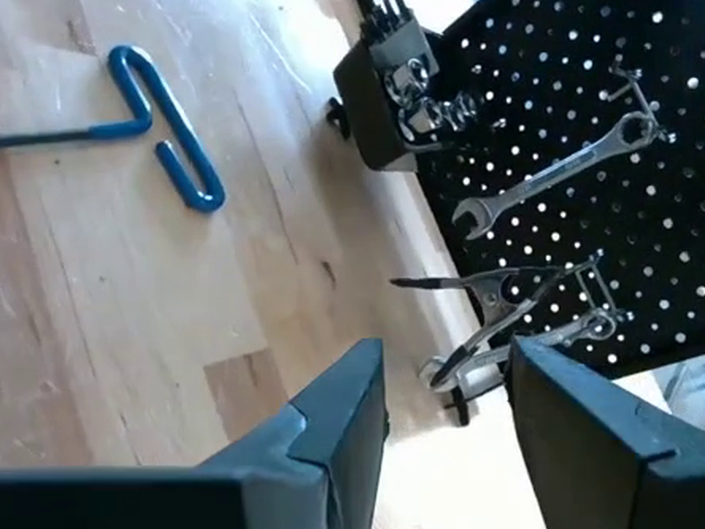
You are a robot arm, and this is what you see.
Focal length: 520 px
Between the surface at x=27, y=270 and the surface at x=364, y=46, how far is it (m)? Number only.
0.234
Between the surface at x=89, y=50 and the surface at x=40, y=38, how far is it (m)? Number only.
0.024
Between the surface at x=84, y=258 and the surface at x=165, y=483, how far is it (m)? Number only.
0.233
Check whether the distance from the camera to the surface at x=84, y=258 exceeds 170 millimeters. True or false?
True.
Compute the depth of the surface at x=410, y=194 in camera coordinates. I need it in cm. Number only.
48.3
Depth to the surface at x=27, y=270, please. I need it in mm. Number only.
224
